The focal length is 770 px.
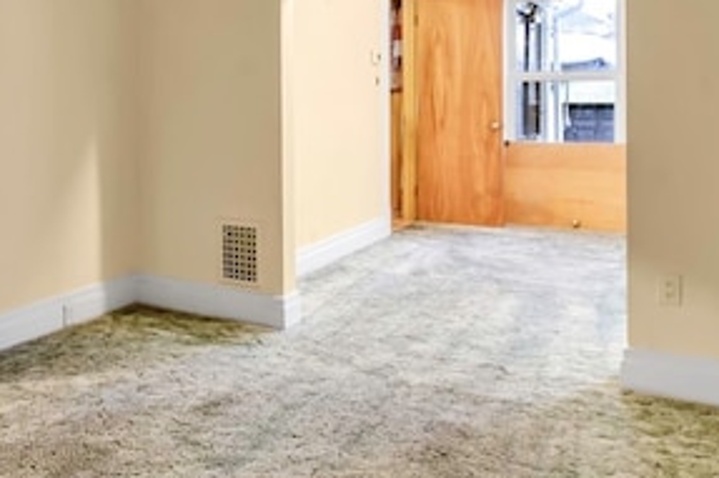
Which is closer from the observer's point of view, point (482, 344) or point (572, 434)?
point (572, 434)

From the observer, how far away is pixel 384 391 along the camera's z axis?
342 centimetres

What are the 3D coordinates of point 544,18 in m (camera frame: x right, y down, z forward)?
(1.72, -2.11, 7.47)

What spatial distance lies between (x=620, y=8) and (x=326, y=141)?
10.4ft

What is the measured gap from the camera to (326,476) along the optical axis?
2.66 metres

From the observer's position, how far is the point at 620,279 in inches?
217

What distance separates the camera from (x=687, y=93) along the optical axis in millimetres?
3272

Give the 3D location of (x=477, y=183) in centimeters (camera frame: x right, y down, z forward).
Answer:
(107, -56, 758)

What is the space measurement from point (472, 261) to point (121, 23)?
3139 millimetres

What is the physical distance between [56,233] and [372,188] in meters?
3.23

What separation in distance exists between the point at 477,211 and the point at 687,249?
4218 mm

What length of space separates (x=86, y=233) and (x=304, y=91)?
6.64 feet

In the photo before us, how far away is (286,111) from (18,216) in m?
1.51

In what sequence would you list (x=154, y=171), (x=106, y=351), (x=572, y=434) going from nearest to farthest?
1. (x=572, y=434)
2. (x=106, y=351)
3. (x=154, y=171)

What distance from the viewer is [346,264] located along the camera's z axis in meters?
5.87

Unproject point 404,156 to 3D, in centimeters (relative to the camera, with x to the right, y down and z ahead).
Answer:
(40, -81, 753)

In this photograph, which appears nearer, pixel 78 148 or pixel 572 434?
pixel 572 434

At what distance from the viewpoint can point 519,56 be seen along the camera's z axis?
7582mm

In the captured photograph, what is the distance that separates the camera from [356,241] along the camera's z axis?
6324 millimetres

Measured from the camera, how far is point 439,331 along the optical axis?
14.1ft

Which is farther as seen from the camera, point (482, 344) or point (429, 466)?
point (482, 344)

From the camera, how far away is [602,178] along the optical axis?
24.2 ft

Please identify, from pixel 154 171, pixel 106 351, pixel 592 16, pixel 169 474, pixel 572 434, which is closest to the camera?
pixel 169 474
